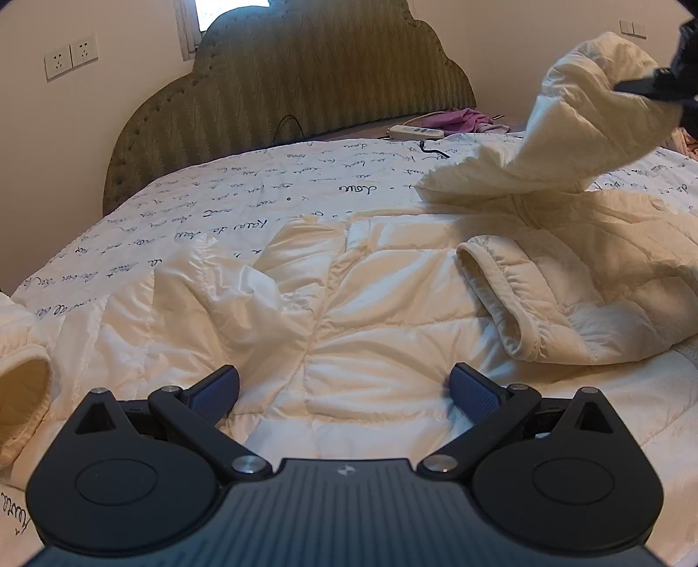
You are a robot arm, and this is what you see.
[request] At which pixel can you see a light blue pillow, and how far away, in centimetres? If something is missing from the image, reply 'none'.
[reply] none
